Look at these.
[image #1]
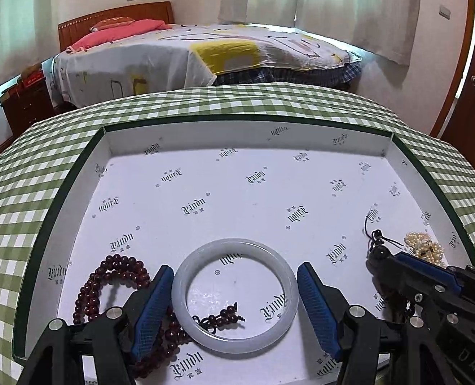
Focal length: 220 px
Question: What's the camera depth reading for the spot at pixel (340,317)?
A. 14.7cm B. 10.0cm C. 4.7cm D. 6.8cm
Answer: D.

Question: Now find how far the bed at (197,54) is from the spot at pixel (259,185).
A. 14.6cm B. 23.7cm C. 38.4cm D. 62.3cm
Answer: C.

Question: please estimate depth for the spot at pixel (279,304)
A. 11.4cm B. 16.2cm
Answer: A.

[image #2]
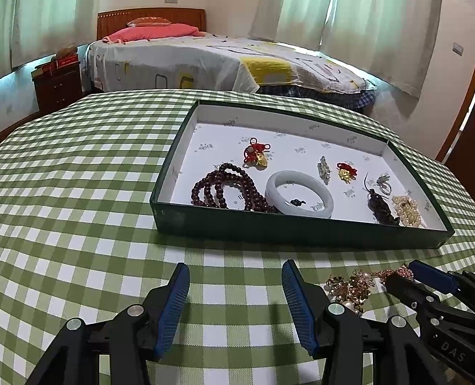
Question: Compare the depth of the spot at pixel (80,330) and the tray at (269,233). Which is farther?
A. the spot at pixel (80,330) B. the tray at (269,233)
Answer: B.

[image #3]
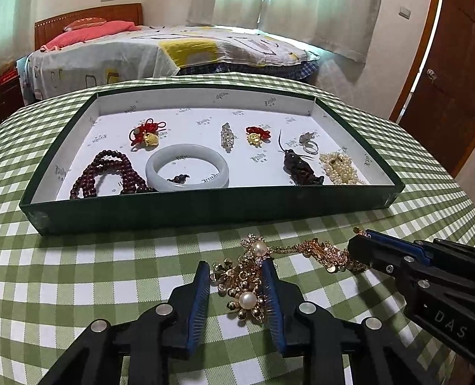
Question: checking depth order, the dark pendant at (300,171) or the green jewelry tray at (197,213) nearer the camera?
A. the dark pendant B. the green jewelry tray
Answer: B.

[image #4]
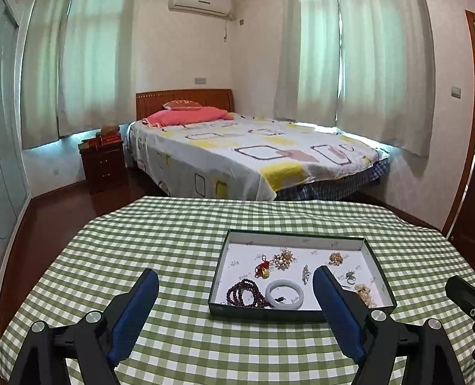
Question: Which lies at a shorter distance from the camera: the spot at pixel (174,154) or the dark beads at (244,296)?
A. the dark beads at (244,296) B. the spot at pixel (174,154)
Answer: A.

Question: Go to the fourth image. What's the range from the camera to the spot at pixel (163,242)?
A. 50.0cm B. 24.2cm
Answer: A.

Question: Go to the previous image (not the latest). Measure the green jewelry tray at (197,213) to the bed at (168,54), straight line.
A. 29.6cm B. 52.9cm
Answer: B.

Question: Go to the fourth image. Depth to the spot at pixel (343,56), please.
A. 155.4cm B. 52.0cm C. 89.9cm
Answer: A.

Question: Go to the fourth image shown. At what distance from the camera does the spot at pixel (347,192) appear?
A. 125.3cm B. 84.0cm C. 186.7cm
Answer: A.

